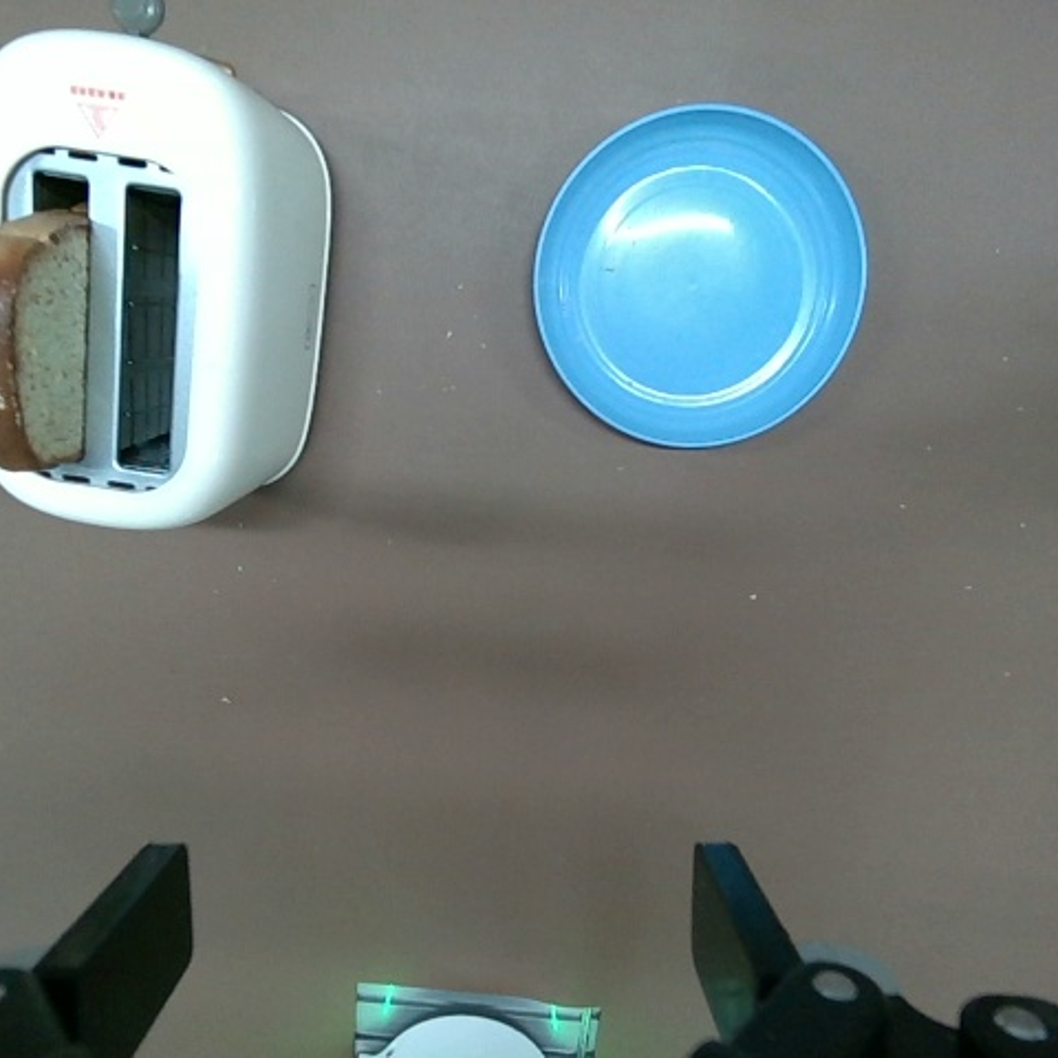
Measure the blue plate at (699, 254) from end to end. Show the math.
Actual size ≈ 19.8 cm
Edge pixels: (699, 106), (699, 446)
Apparent size = 446 - 106 = 340 px
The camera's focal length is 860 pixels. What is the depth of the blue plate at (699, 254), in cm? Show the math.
Distance = focal length · actual size / apparent size = 860 · 19.8 / 340 = 50.1 cm
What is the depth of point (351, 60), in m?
0.503
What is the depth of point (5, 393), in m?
0.334
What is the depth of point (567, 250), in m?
0.517
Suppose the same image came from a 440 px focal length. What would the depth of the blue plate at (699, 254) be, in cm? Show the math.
Distance = focal length · actual size / apparent size = 440 · 19.8 / 340 = 25.6 cm
